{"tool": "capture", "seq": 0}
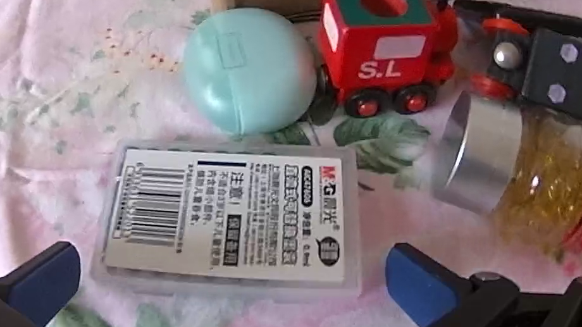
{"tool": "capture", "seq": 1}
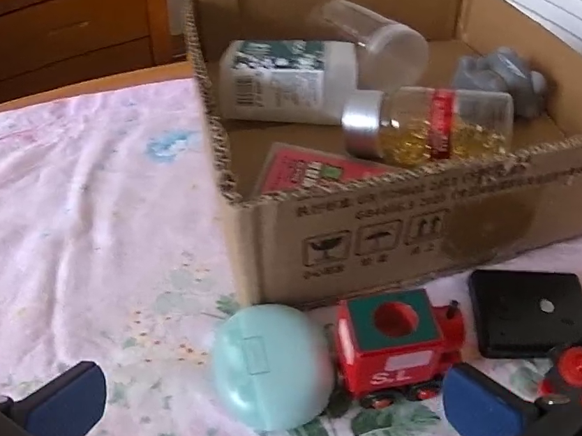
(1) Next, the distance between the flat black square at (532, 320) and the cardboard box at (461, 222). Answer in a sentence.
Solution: The 3D distance between the flat black square at (532, 320) and the cardboard box at (461, 222) comes to 6.2 centimetres.
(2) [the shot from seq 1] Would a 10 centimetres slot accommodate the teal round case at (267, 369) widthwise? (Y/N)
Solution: Y
